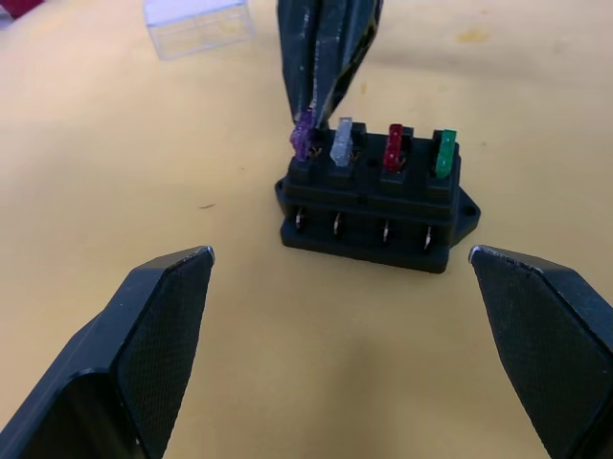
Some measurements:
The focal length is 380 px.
1. Camera distance of the fuse box at x=374, y=203, in cm?
Roughly 13.0cm.
2. Depth estimate for the spot at x=252, y=204, please. Use cm.
Roughly 16.9cm.
3. Estimate depth: the spot at x=268, y=343. Use cm.
Roughly 12.5cm.
4. Measure the fuse box at x=374, y=203 to the spot at x=252, y=204, straight line. Use cm.
Roughly 6.2cm.
5. What's the camera's distance to the spot at x=443, y=284, in cm?
Roughly 13.8cm.
6. Estimate the distance between the camera and the spot at x=158, y=263. Use cm.
Roughly 8.0cm.
7. How far away does the spot at x=577, y=324 sit from the point where this was shot, in cm?
Roughly 6.3cm.
